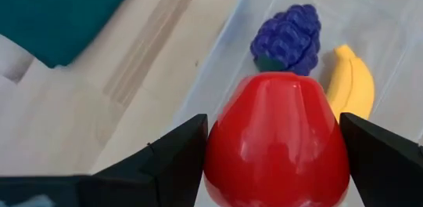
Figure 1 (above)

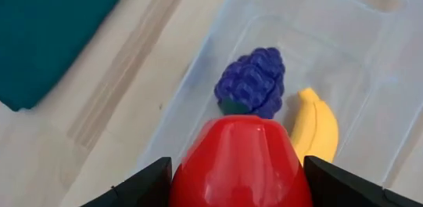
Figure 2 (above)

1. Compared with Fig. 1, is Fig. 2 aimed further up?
yes
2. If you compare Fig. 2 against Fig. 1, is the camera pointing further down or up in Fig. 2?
up
